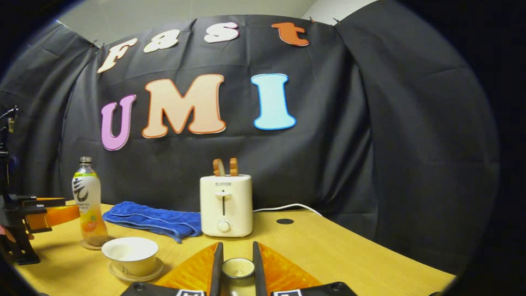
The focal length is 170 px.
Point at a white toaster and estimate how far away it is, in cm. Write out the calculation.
Position in the image: (226, 190)
Edge pixels: (200, 207), (252, 205)
Size in the image = sqrt((252 - 200)**2 + (207 - 205)**2) = 52 px
Physical size ~ 13.0 cm
Depth = focal length * physical size / size in the image = 170 * 13.0 / 52 = 42.5 cm
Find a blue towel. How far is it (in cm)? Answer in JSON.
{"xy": [177, 224], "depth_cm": 43.7}
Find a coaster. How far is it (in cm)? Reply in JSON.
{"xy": [114, 271], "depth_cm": 17.6}
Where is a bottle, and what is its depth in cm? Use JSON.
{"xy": [93, 208], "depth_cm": 25.8}
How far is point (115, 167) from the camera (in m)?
0.719
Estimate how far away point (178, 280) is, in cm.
8.0
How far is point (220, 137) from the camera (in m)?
0.718
